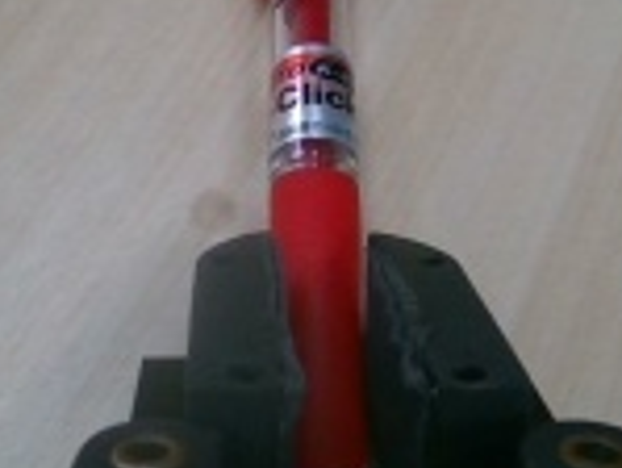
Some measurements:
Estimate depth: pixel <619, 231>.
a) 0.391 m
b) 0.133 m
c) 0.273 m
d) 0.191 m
b) 0.133 m
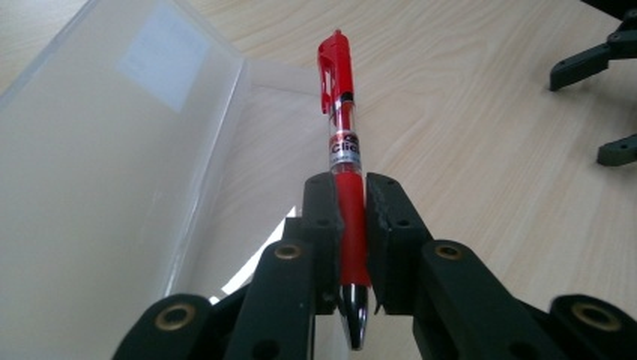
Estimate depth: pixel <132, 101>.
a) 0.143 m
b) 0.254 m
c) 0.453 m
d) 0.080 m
a) 0.143 m
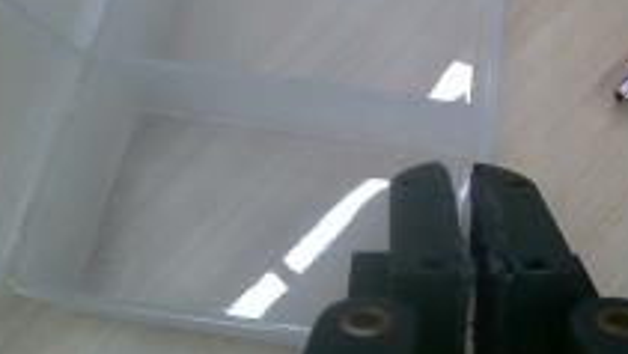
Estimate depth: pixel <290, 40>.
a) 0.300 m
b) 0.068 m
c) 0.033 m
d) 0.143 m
d) 0.143 m
